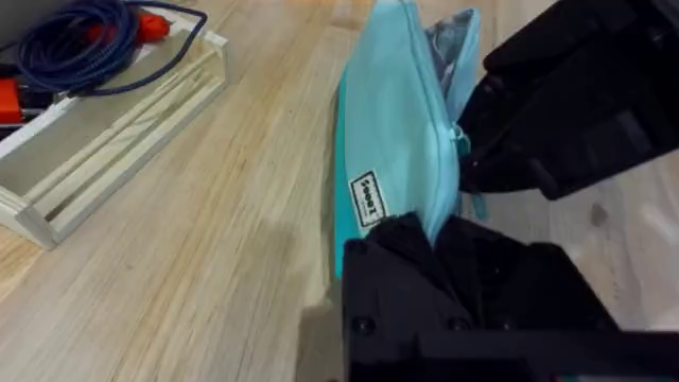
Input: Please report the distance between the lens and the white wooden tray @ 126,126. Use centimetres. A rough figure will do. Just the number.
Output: 27
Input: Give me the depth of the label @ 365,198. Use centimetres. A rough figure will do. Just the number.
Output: 23
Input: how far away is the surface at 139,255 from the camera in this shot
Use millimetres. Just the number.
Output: 235
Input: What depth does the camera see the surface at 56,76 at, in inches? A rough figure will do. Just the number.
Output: 9
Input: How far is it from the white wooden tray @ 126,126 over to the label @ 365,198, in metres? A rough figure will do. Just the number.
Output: 0.18
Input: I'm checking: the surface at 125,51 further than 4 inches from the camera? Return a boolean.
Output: True
